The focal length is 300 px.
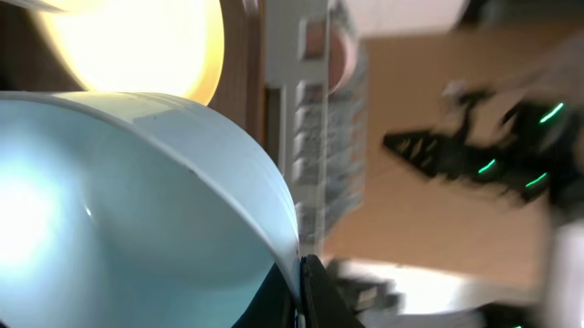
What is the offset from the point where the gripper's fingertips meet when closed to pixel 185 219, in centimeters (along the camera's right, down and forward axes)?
(-4.8, -0.9, 3.7)

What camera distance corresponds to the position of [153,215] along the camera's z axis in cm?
13.2

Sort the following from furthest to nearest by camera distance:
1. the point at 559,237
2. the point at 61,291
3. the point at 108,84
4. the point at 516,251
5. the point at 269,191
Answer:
the point at 516,251 > the point at 559,237 > the point at 108,84 > the point at 61,291 > the point at 269,191

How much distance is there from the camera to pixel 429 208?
1.005 metres

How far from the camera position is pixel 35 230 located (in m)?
0.112

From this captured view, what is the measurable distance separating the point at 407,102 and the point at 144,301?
101.8 centimetres

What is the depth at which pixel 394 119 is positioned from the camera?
3.356 feet

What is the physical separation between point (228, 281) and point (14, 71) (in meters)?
0.169

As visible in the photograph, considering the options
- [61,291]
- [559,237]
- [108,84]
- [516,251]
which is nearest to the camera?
[61,291]

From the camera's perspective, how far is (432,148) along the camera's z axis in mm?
367

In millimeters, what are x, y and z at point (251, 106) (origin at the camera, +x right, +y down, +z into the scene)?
(-63, -85, 433)

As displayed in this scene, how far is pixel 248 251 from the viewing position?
0.130 m

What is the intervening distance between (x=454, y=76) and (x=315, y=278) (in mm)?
1067

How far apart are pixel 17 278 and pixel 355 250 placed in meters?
1.078

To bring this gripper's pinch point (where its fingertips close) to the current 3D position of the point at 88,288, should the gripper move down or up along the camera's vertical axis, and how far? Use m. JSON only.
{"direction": "down", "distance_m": 0.019}

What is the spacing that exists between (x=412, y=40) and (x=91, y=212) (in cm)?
108.3

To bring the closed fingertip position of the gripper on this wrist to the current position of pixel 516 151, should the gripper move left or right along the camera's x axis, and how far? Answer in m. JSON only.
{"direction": "right", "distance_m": 0.281}

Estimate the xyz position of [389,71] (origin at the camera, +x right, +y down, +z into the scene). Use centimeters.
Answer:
(32.7, -32.2, 102.0)

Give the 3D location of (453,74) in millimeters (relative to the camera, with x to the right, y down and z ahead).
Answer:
(514, -294, 954)

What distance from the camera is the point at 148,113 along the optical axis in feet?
0.245

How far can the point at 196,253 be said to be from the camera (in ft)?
0.451

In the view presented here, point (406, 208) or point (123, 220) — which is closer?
point (123, 220)

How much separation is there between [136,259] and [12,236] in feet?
0.152

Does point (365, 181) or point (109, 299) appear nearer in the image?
point (109, 299)

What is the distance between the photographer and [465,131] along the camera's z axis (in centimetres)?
37.6

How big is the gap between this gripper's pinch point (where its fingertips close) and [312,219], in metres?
0.377

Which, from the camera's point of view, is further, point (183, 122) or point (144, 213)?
point (144, 213)
